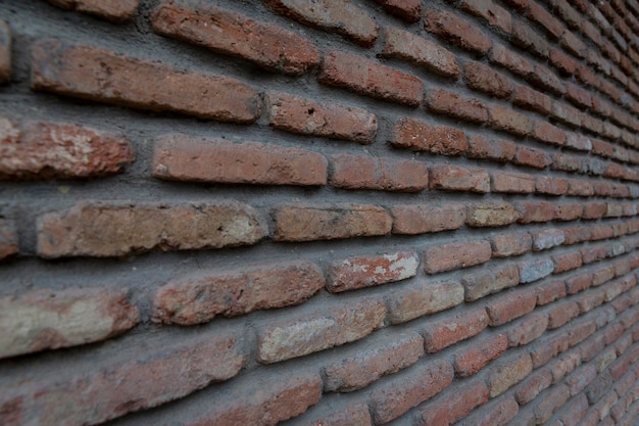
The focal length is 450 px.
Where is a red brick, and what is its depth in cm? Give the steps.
Position in the image: (138, 83)
Edges: (32, 62), (258, 107)
Apparent span = √((258 − 32)² + (107 − 62)²) = 230 px
True span ≈ 17.0 cm
Depth = focal length × true span ÷ apparent span = 450 × 17.0 ÷ 230 = 33.3 cm
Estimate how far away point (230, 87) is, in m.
0.375
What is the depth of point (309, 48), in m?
0.425
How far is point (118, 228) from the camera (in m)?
0.321
